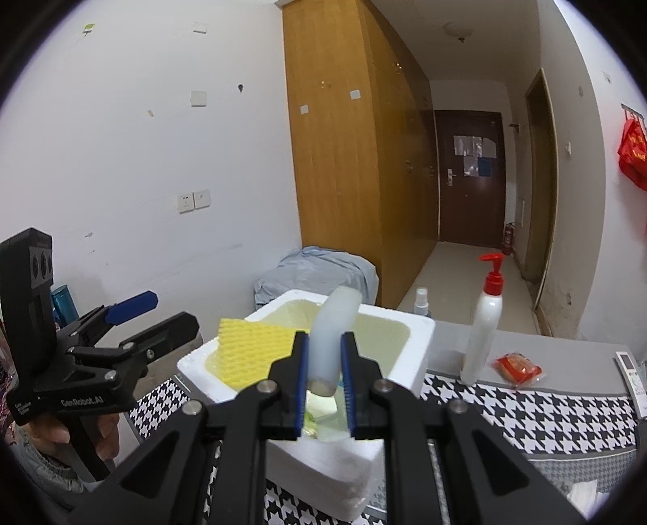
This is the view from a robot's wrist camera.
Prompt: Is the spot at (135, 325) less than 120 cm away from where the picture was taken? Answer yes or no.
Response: yes

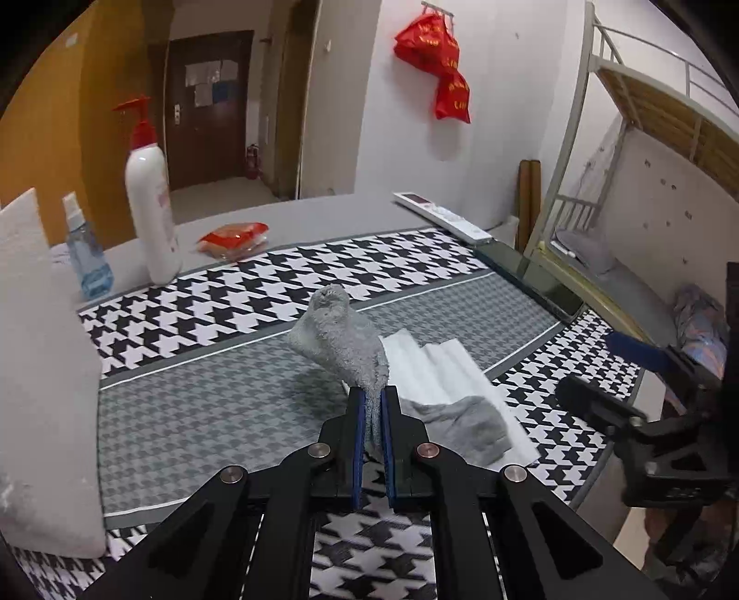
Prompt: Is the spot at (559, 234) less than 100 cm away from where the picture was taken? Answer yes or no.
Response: no

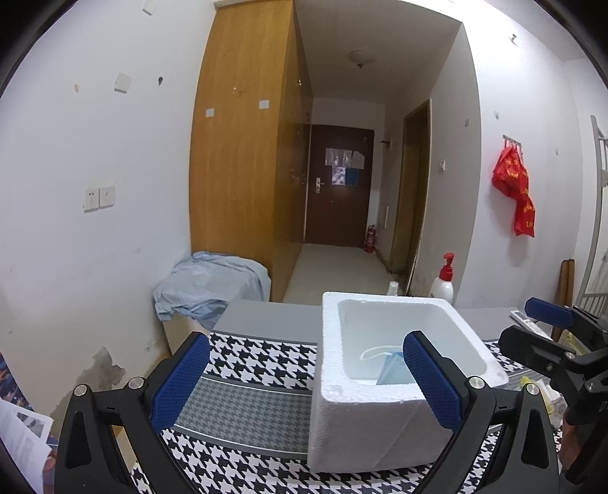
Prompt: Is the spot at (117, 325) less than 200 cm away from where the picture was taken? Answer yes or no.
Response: yes

